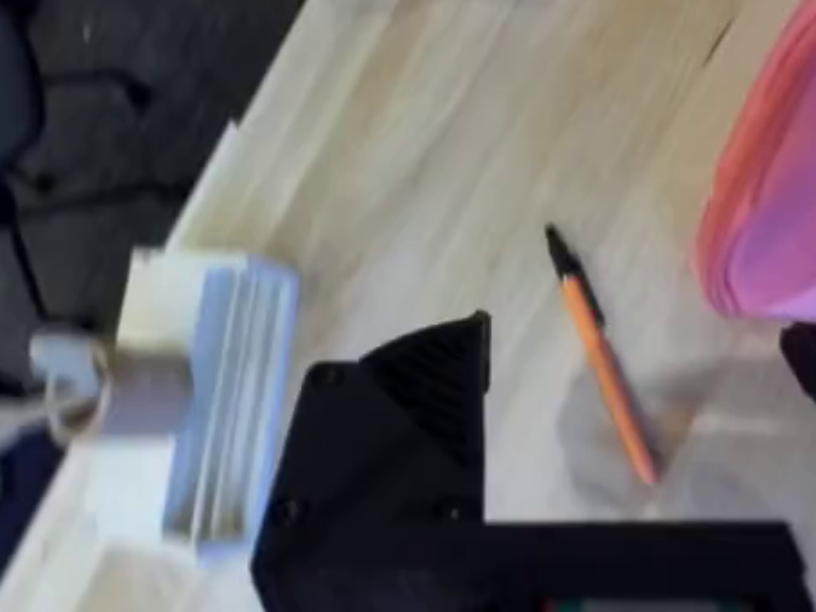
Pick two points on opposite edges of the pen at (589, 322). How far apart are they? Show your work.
Actual span ~ 15.3 cm
Edges: (551, 225), (652, 482)
Span in the image = sqrt((652 - 551)**2 + (482 - 225)**2) = 276 px
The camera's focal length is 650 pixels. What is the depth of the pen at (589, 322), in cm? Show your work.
Distance = focal length * actual span / span in the image = 650 * 15.3 / 276 = 36.0 cm
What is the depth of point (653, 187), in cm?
37.1
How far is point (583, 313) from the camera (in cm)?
36.4
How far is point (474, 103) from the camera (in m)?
0.435
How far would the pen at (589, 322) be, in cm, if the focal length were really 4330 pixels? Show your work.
Distance = focal length * actual span / span in the image = 4330 * 15.3 / 276 = 240.0 cm
